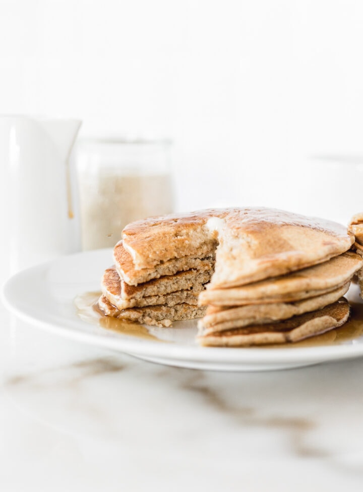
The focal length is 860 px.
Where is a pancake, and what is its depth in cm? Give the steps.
Location: (237, 242)
Edges: (124, 242), (352, 242)
Apparent size = 352 - 124 = 228 px
Physical size: about 10.4 cm
Distance = focal length * physical size / apparent size = 860 * 10.4 / 228 = 39.2 cm
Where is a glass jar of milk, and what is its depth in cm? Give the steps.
Location: (120, 186)
Edges: (82, 247), (153, 140)
Apparent size = sqrt((153 - 82)^2 + (247 - 140)^2) = 128 px
Physical size: about 8.4 cm
Distance = focal length * physical size / apparent size = 860 * 8.4 / 128 = 56.4 cm
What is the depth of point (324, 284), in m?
0.346
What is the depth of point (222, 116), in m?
0.721
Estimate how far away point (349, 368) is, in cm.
35.9
